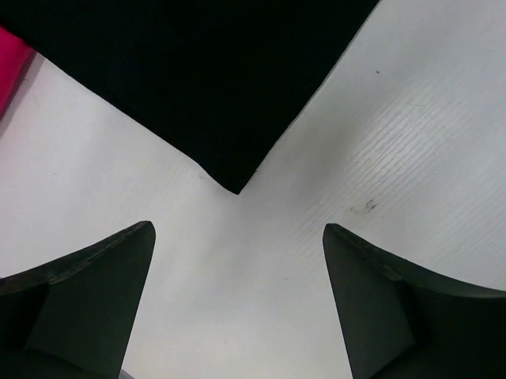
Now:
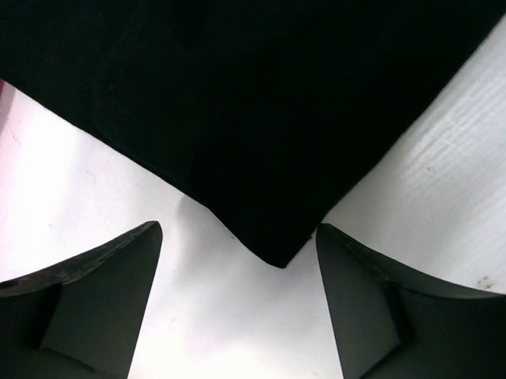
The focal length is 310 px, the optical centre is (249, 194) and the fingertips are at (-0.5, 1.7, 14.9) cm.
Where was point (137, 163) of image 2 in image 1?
[143, 124]
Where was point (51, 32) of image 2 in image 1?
[81, 21]
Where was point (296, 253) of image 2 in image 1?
[247, 182]
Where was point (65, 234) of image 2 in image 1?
[84, 185]
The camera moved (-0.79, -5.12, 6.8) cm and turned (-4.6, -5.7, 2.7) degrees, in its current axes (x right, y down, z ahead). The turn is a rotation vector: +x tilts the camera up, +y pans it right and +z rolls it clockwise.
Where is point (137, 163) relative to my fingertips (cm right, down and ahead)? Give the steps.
Same point in image 1: (143, 124)
Lens distortion: small
With the camera's turn undone = (143, 124) rotated by (4.6, 5.7, -2.7) degrees = (171, 104)
Shift in y = 104 − 163 = -59 px
Pixels from centre = 104 − 194 = -90 px
Depth = (focal length × move down − pixels from centre × move ahead) ÷ shift = (310 × (-5.12) − (-90) × 6.8) ÷ (-59) = (-1587.2 − (-612)) ÷ (-59) = -975.2 ÷ (-59) = 16.5 cm
Right of the camera = (x − centre x) × depth ÷ focal length = (137 − 249) × 16.5 ÷ 310 = -6.0 cm
Down from the camera = (y − centre y) × depth ÷ focal length = (163 − 194) × 16.5 ÷ 310 = -1.6 cm
From the fingertips = (right, down, depth) − fingertips = (-6.0, -1.6, 16.5) − (-0.5, 1.7, 14.9) = (-5.5, -3.3, 1.6) cm
Between the fingers? no
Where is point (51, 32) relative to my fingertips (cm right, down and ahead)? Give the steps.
Same point in image 1: (81, 21)
Lens distortion: small
With the camera's turn undone = (81, 21) rotated by (4.6, 5.7, -2.7) degrees = (104, 4)
Shift in x = 104 − 51 = 53 px
Pixels from centre = 104 − 249 = -145 px
Depth = (focal length × move right − pixels from centre × move ahead) ÷ shift = (310 × (-0.79) − (-145) × 6.8) ÷ 53 = (-244.9 − (-986)) ÷ 53 = 741.1 ÷ 53 = 14.0 cm
Right of the camera ≈ -9.1 cm
Down from the camera ≈ -7.4 cm
From the fingertips = (right, down, depth) − fingertips = (-9.1, -7.4, 14.0) − (-0.5, 1.7, 14.9) = (-8.6, -9.1, -0.9) cm
Between the fingers? no
